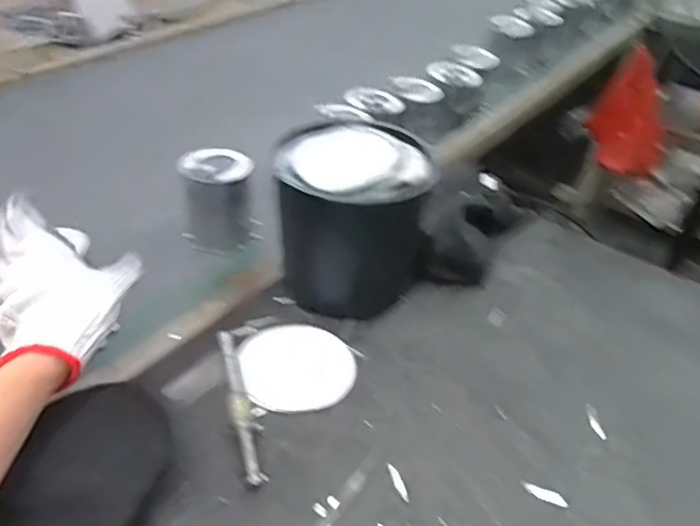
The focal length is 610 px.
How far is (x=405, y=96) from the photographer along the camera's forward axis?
1.09m

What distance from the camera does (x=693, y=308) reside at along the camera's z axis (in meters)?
0.75

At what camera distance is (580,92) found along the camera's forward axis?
2.53 metres

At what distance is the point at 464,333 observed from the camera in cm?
71.7

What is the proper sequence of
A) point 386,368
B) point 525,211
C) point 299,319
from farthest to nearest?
1. point 525,211
2. point 299,319
3. point 386,368

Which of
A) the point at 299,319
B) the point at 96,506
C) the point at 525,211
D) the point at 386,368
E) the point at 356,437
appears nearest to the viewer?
the point at 96,506

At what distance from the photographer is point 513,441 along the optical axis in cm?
60.8

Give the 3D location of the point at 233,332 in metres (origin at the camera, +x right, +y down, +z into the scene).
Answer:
(-0.133, 0.079, 0.699)

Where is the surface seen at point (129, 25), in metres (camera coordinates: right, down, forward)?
(-0.571, -0.615, 1.586)

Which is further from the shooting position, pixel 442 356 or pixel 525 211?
pixel 525 211

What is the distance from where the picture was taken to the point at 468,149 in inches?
42.55

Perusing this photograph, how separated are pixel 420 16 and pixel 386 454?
7.164 ft

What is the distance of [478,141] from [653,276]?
0.42m

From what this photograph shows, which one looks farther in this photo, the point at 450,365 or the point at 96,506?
the point at 450,365

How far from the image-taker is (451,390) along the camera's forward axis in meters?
0.65

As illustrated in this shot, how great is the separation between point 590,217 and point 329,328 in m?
1.75

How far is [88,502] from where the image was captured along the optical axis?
1.620 ft

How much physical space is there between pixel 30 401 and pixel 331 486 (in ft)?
0.86

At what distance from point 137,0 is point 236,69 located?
31.3cm

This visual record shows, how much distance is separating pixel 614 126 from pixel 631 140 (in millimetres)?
79

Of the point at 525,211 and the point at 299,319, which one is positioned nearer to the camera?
the point at 299,319

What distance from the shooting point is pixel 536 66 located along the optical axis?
1490mm

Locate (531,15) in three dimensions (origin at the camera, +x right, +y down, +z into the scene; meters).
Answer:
(0.436, -0.595, 1.475)
